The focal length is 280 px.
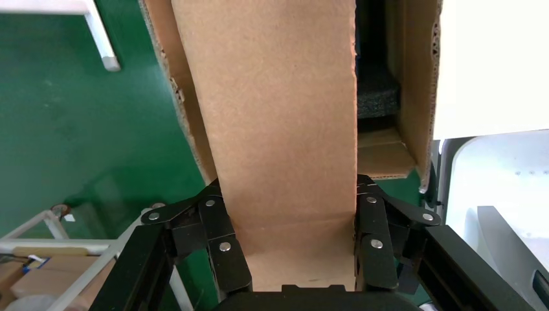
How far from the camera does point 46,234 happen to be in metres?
1.671

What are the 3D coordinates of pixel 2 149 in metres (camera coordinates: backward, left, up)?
(-1.644, 1.605, 0.052)

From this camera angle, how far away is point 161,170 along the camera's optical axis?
1522 mm

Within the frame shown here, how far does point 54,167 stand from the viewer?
5.405 ft

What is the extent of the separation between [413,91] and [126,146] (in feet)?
4.810

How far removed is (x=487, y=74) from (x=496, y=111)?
70mm

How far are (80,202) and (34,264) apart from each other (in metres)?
0.597

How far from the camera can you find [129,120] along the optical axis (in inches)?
54.77

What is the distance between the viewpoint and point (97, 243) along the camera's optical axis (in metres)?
1.244

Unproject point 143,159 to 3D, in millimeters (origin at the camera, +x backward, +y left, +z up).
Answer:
(-1506, 707, -5)

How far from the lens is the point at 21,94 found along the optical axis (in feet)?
4.673

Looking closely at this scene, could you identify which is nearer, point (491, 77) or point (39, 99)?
point (491, 77)

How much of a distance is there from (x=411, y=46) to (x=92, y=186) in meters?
1.850

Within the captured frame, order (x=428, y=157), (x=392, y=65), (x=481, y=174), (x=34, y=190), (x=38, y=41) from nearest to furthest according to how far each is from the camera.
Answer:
(x=428, y=157) < (x=392, y=65) < (x=481, y=174) < (x=38, y=41) < (x=34, y=190)

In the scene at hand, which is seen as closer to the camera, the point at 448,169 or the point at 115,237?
the point at 448,169

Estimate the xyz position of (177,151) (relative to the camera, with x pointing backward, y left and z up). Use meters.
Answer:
(-1.441, 0.502, 0.035)

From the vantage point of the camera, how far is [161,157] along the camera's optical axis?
147.8cm

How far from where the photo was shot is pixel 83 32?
47.32 inches

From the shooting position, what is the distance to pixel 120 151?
1505 mm

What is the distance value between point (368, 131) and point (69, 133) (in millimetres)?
1607

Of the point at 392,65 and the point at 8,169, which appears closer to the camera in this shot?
the point at 392,65

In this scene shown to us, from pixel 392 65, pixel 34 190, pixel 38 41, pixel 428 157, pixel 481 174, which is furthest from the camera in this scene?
pixel 34 190

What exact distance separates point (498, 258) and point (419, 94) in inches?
28.64
